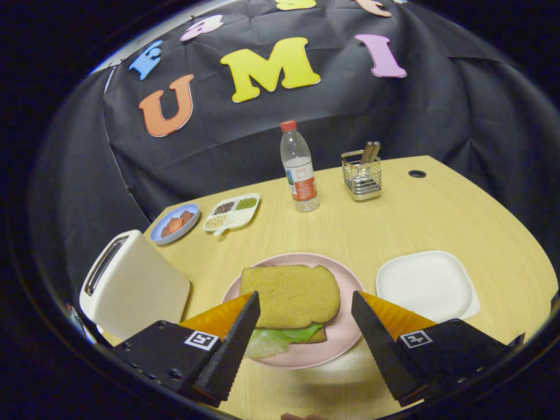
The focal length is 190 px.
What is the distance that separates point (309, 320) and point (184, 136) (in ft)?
2.812

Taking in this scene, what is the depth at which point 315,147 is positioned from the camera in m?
0.714

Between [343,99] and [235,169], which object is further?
[235,169]

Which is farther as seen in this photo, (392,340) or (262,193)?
(262,193)

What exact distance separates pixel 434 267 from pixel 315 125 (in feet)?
2.222

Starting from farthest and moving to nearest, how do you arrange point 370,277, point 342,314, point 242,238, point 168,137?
point 168,137 > point 242,238 > point 370,277 > point 342,314

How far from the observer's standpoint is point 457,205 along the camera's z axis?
0.924ft

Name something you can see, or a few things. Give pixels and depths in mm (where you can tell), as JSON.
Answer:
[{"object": "pink plate", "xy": [350, 335], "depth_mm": 165}, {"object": "white toaster", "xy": [131, 286]}, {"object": "water bottle", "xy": [299, 169]}]

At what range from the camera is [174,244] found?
476mm

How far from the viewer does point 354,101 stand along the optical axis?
57.7 cm

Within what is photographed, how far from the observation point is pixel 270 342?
17.1 centimetres

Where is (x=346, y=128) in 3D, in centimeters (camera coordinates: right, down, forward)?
(25.3, -38.1, 65.2)

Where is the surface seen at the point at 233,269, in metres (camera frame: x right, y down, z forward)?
(-0.092, 0.128, 0.335)

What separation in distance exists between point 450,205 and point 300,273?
14.84 inches

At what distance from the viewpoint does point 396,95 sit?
0.515 m

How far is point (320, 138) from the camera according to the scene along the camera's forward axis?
69.0 cm

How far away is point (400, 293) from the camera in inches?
7.45

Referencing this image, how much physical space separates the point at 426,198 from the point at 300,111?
571mm
